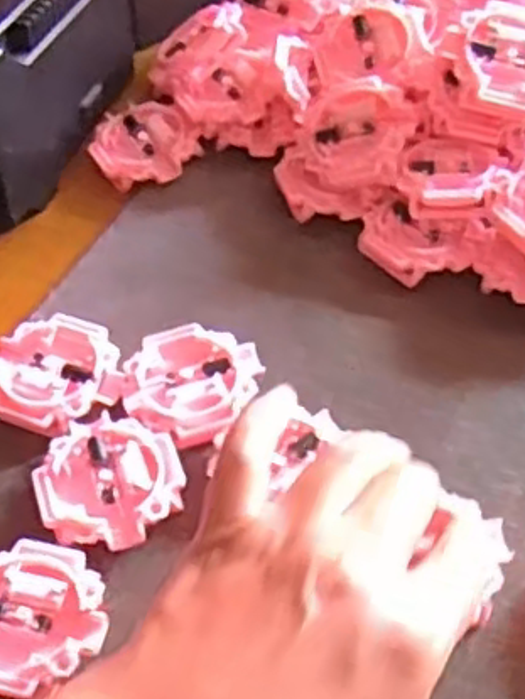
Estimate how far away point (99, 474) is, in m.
0.350
